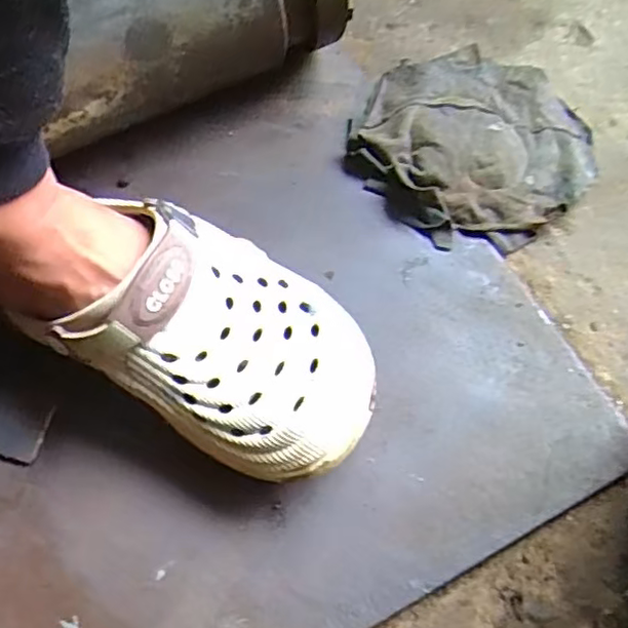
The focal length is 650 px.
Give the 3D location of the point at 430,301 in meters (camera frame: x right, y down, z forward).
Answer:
(0.075, -0.008, 0.420)

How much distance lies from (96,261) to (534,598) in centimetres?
29.9

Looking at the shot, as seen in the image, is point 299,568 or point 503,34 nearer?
point 299,568

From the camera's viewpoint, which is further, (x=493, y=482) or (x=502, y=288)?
(x=502, y=288)

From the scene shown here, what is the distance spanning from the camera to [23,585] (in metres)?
0.365

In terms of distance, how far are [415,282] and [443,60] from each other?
0.191 metres

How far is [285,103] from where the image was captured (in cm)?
48.8

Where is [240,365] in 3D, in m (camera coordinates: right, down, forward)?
(-0.039, 0.027, 0.345)

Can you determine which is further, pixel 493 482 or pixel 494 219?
pixel 494 219

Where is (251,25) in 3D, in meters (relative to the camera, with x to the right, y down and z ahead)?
(-0.039, -0.181, 0.409)

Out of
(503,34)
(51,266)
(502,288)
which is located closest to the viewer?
(51,266)

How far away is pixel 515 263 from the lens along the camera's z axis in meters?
0.436

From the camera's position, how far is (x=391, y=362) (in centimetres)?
40.4

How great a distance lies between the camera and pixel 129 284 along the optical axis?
320 mm

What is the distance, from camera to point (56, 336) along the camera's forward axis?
0.349m

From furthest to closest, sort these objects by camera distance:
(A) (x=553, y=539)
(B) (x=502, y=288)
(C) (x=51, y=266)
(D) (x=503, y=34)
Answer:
(D) (x=503, y=34), (B) (x=502, y=288), (A) (x=553, y=539), (C) (x=51, y=266)

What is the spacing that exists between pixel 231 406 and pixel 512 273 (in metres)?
0.213

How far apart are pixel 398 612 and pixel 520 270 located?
0.745ft

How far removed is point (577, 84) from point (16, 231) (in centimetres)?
41.1

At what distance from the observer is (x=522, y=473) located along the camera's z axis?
1.235 feet

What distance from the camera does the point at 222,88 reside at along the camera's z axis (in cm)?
45.2

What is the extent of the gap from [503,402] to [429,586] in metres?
0.115

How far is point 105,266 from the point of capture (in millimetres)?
339
